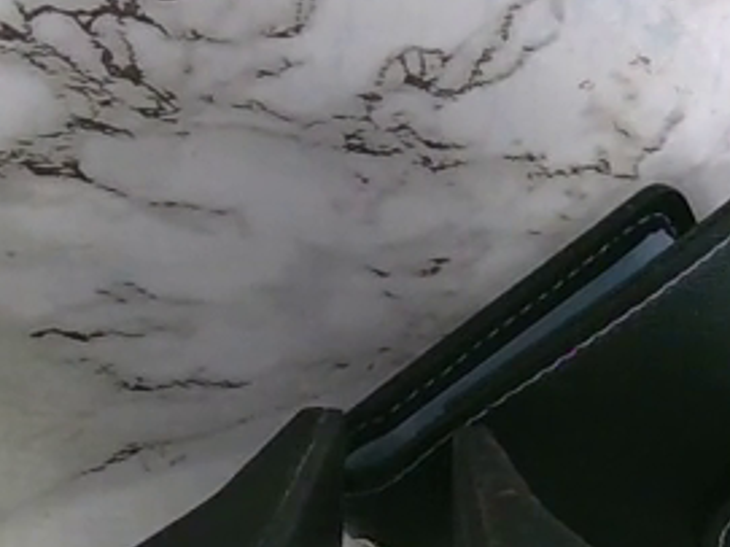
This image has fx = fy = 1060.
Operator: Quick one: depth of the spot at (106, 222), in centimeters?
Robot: 13.2 centimeters
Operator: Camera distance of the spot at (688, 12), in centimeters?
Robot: 14.7 centimeters
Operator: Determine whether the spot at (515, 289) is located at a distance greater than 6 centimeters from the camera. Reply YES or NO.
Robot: YES
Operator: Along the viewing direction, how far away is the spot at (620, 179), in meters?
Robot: 0.156 meters
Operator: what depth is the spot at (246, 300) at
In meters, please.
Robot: 0.143 meters
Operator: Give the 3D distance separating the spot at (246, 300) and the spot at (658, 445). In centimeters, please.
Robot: 6.5 centimeters
